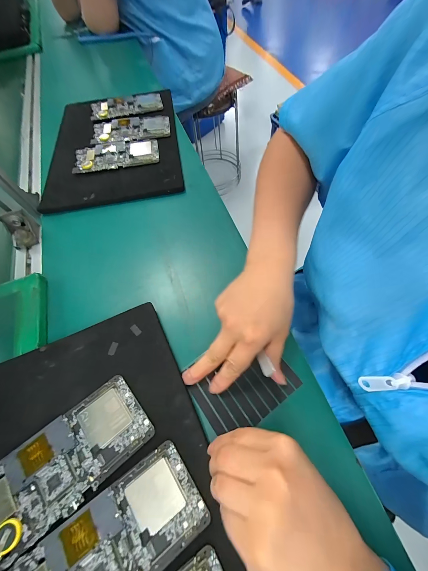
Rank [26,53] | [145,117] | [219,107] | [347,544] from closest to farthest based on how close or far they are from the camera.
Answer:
[347,544]
[145,117]
[26,53]
[219,107]

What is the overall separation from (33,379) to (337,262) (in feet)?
1.104

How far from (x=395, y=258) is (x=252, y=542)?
8.48 inches

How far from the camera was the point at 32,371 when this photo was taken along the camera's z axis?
256 millimetres

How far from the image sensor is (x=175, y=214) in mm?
421

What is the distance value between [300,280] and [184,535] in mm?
307

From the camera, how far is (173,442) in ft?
0.748

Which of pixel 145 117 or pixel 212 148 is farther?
pixel 212 148

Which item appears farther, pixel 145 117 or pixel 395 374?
pixel 145 117

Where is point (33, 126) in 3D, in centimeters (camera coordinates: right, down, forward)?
(-40.6, -35.7, 52.7)

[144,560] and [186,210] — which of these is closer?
[144,560]

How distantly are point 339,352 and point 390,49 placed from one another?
0.242 meters

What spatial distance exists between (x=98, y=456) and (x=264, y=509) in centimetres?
15.7

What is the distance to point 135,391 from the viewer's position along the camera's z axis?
248mm

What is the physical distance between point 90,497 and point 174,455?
7.6cm

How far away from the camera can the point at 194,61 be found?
2.603ft

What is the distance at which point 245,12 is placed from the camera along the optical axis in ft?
6.259

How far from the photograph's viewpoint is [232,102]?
3.330ft

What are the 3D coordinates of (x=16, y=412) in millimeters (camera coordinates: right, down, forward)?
(-196, 126, 232)

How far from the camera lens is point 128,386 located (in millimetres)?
249

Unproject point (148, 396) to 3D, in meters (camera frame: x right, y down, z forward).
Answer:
(-0.069, 0.117, 0.246)

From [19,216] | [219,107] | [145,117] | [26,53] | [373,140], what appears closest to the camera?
[373,140]

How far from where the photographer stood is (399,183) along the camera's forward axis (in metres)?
0.175
